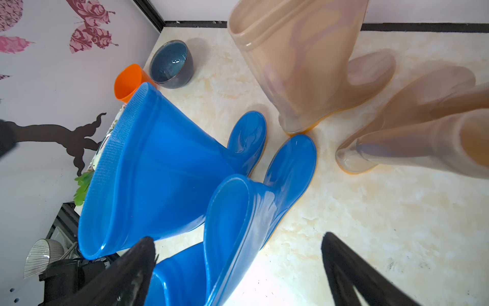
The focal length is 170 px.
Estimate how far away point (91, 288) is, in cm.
6.3
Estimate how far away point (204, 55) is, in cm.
55.4
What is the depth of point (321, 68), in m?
0.236
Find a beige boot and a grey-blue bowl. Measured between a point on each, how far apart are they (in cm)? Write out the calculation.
Beige boot: pixel (294, 38), depth ≈ 18.4 cm
Grey-blue bowl: pixel (172, 62), depth ≈ 55.8 cm
Gap across the image ≈ 31.3 cm
Depth gap = 55.8 − 18.4 = 37.4 cm
Straight-line distance = √(gap across the image² + depth gap²) = √(31.3² + 37.4²) = 48.8 cm
